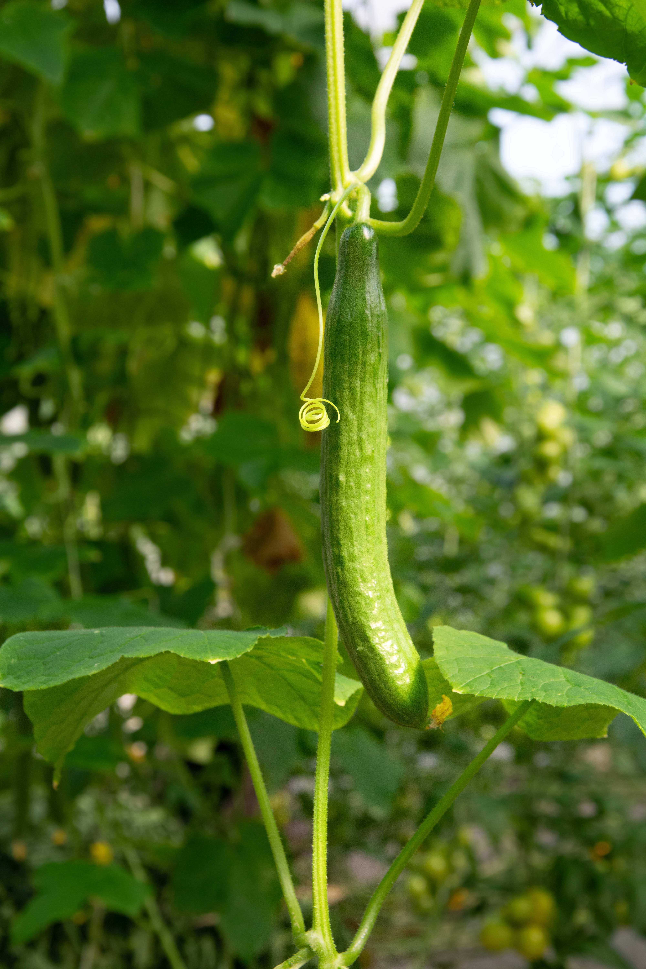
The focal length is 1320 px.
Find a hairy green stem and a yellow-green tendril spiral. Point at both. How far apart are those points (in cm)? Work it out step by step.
Hairy green stem: pixel (321, 794), depth ≈ 62.2 cm
Yellow-green tendril spiral: pixel (318, 404), depth ≈ 68.2 cm
Offset in the image plane ≈ 18.7 cm
Depth offset = 68.2 − 62.2 = 6.0 cm
Straight-line distance = √(offset in the image plane² + depth offset²) = √(18.7² + 6.0²) = 19.6 cm
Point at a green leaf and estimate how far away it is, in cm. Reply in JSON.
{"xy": [163, 675], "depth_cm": 71.5}
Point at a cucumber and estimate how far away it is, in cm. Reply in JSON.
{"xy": [363, 486], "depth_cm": 62.1}
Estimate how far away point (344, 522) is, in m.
0.617
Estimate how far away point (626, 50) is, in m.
0.661
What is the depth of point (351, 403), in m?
0.620
